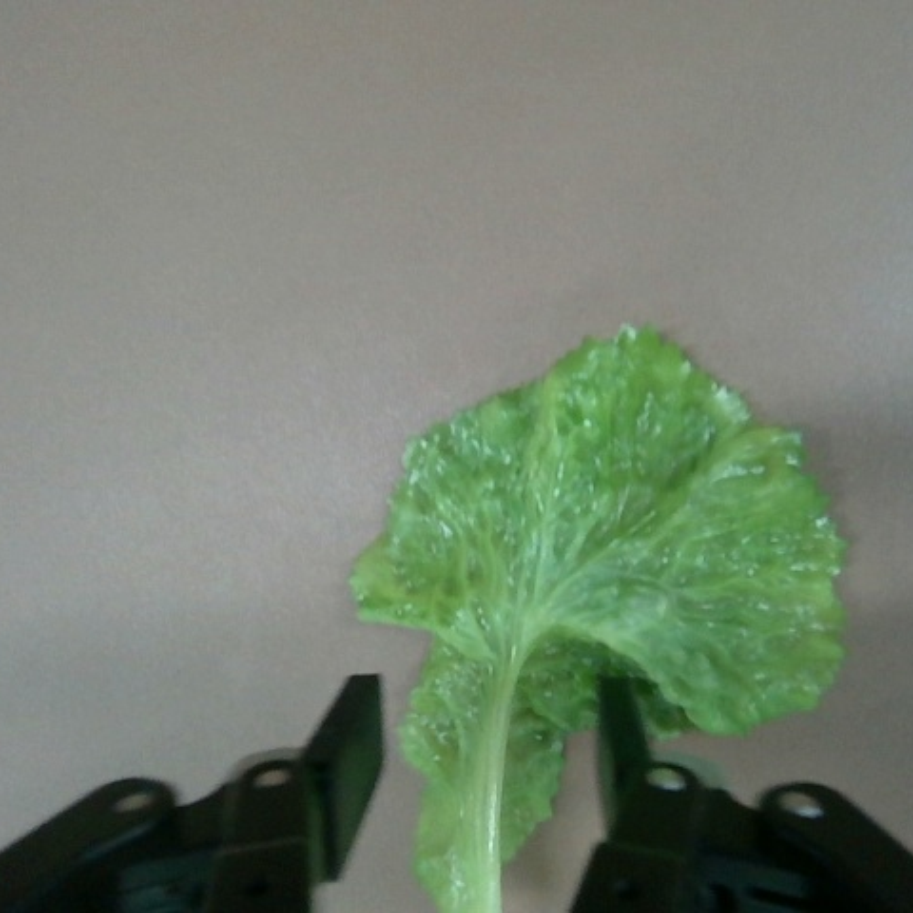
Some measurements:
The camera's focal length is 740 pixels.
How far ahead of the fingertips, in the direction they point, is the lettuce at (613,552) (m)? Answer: I'd say 0.031 m.
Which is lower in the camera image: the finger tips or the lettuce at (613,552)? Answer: The finger tips are lower in the camera image.
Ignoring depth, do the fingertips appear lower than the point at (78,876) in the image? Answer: No.
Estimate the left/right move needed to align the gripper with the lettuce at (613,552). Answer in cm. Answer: Estimate: 3.1 cm to the right.
